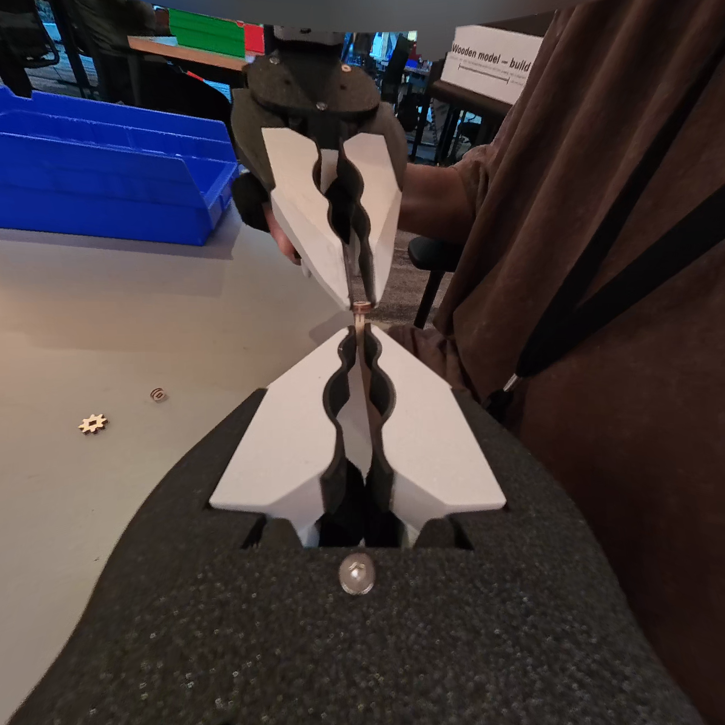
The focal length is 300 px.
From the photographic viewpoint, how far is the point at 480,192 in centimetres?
31.2

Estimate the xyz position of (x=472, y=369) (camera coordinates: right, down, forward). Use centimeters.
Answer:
(9.7, 0.6, 26.8)

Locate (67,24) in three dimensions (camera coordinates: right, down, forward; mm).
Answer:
(-2533, -2899, 2608)

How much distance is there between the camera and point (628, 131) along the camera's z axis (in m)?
0.172

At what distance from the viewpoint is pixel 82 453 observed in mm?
199

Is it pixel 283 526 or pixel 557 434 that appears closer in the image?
pixel 283 526

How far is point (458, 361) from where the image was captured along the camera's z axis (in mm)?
303

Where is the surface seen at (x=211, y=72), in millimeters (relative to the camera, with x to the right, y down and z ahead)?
(-629, -1209, 1267)

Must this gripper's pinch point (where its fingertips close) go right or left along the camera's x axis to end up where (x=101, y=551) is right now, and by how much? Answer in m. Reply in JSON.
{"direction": "left", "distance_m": 0.142}

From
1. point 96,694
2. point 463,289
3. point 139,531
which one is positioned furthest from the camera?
point 463,289

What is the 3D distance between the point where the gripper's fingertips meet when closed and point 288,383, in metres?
0.063

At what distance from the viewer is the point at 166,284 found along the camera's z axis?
1.098 feet

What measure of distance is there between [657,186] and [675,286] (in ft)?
0.176

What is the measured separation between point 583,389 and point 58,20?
15.108 feet

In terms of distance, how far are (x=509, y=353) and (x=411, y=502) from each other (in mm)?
196

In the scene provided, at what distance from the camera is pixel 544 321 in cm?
19.7

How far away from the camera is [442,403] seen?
91mm

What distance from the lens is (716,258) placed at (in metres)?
0.131

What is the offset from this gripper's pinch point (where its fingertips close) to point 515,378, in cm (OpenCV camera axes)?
(10.9, 2.6, 6.4)

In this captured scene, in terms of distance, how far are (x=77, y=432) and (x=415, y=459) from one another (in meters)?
0.249

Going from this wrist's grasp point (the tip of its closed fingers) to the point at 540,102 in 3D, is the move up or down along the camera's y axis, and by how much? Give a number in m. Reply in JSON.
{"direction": "up", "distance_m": 0.167}

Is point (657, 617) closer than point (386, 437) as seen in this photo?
No

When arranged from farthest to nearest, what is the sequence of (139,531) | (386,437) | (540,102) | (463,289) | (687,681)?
(463,289) → (540,102) → (687,681) → (386,437) → (139,531)

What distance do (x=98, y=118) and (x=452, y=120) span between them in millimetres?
3700

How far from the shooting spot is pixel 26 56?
2.286 meters

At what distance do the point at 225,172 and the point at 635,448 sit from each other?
566mm

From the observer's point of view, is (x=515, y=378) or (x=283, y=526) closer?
(x=283, y=526)
